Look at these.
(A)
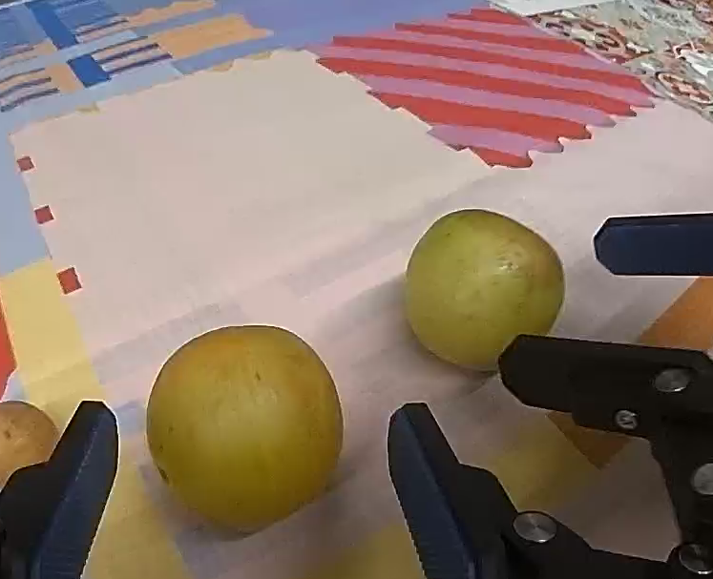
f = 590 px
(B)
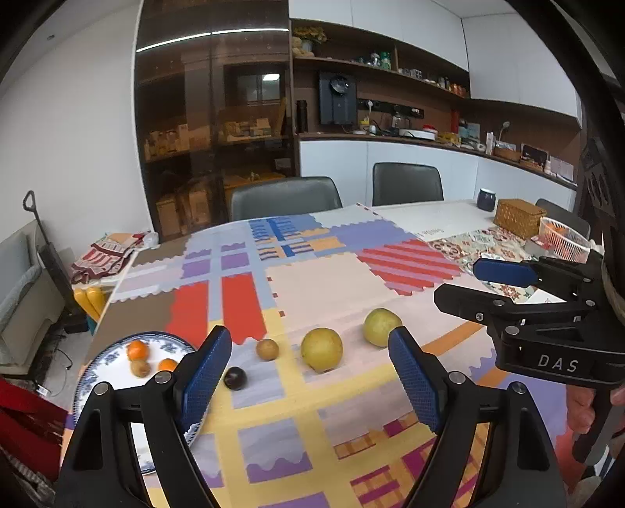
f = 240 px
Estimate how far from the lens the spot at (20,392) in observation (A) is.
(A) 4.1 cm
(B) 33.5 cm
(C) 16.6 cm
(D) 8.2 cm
(C) 16.6 cm
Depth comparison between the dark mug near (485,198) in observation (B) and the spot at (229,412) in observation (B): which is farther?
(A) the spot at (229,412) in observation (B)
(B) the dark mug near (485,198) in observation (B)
(B) the dark mug near (485,198) in observation (B)
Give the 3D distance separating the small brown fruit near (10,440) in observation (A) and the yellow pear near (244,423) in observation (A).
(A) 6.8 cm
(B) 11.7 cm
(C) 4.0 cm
(A) 6.8 cm
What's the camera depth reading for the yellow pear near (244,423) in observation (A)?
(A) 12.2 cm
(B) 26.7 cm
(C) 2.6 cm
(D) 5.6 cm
(A) 12.2 cm
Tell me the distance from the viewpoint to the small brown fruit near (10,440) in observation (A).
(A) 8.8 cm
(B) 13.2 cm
(B) 13.2 cm
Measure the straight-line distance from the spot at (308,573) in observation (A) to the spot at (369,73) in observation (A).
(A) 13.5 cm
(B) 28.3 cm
(B) 28.3 cm
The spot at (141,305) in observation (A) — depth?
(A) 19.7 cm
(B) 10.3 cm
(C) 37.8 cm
(A) 19.7 cm
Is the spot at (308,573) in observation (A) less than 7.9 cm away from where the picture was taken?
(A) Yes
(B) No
(B) No
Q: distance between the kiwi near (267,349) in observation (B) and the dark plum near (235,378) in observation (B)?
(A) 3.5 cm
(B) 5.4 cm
(B) 5.4 cm
